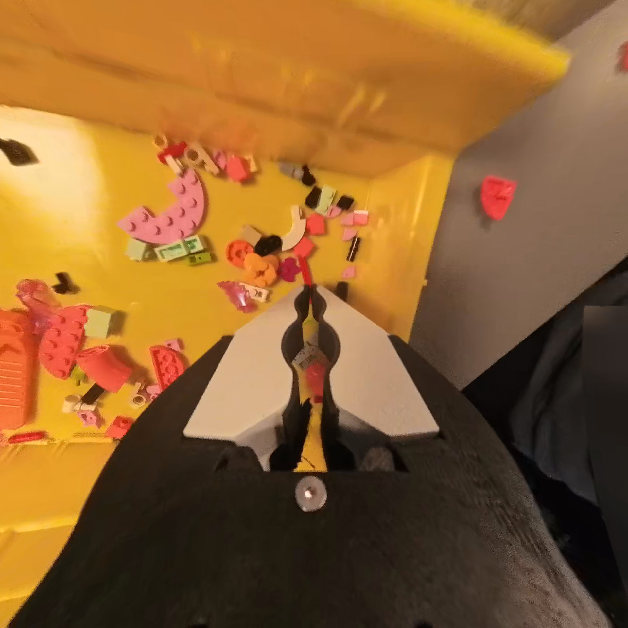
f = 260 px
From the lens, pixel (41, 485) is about 15 cm away.
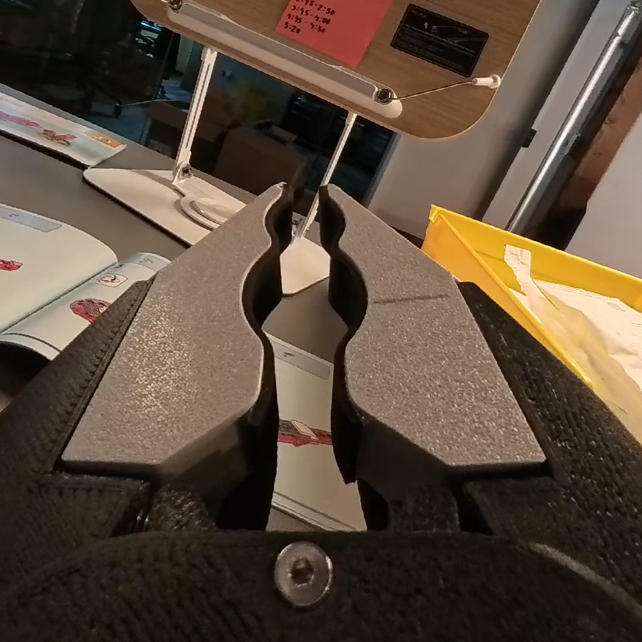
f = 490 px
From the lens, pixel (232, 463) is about 8 cm away.
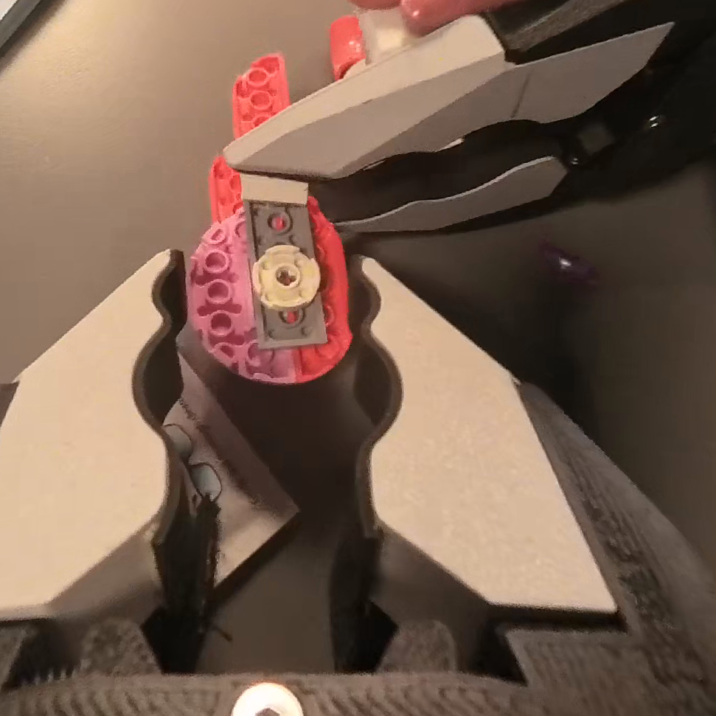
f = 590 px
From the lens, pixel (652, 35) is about 14 cm away.
